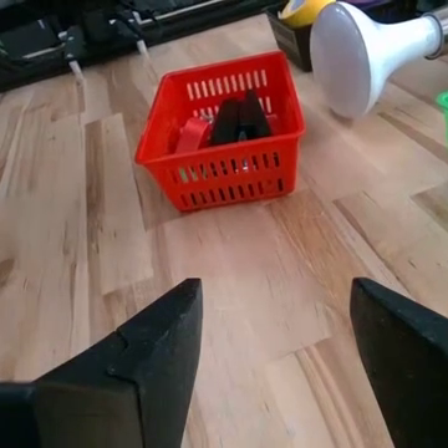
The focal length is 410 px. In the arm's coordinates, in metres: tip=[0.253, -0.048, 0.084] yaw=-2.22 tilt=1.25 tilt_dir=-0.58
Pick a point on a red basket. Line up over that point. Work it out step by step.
Red basket: at (240, 172)
Spot straight below the gripper: (315, 446)
Gap right in the image ≈ -0.025 m
Gap up in the image ≈ 0.169 m
Image right, in the arm's axes = (cos(yaw), sin(yaw)) = (cos(-2.22), sin(-2.22)) = (-0.605, -0.797)
Image up, in the arm's axes = (-sin(yaw), cos(yaw)) = (0.797, -0.605)
Move = gap right × image right + gap up × image up = -0.025 × (-0.605, -0.797) + 0.169 × (0.797, -0.605) = (0.150, -0.082) m
Goal = tip + move = (0.253, -0.048) + (0.150, -0.082) = (0.403, -0.130) m
Length of the move = √(0.150² + (-0.082)²) = 0.171 m
Lined up already (within 0.02 m)? 0.171 ≥ 0.02, so no
